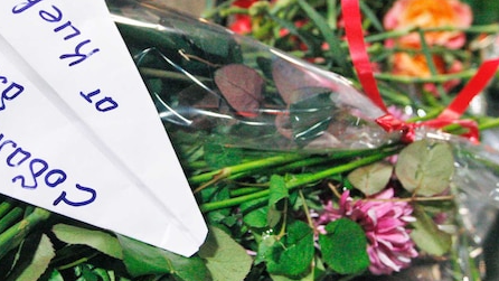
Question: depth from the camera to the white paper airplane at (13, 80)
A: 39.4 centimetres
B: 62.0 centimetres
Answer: A

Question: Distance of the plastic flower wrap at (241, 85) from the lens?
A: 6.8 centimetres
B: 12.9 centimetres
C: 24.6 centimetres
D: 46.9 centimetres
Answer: D

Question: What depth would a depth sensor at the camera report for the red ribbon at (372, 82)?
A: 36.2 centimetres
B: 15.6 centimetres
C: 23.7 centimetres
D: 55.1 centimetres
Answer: D

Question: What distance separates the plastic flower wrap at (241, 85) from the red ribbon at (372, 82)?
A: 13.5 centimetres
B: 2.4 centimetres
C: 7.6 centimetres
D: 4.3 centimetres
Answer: A

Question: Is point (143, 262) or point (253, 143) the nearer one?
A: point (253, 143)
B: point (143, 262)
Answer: B

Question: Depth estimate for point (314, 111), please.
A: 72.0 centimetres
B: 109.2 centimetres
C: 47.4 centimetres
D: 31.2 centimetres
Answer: C

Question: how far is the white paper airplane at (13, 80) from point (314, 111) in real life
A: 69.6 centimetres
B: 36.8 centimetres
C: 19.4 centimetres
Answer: C

